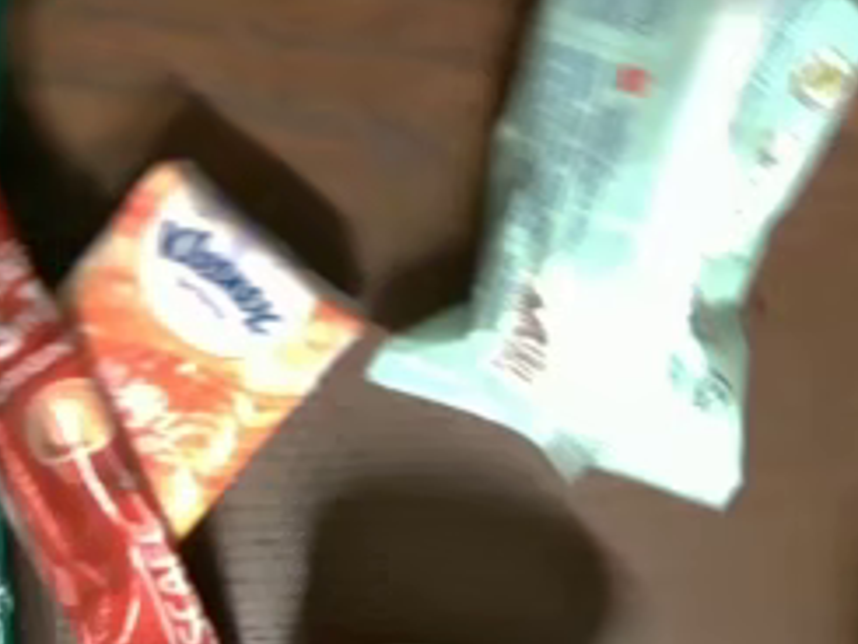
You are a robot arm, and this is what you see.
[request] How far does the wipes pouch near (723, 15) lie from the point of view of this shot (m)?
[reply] 0.225 meters
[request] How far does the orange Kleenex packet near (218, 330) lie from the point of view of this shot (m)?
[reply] 0.228 meters
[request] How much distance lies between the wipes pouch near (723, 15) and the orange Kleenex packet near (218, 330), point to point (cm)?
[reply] 11.8 centimeters
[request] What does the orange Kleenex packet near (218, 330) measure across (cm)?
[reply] 5.1 centimeters
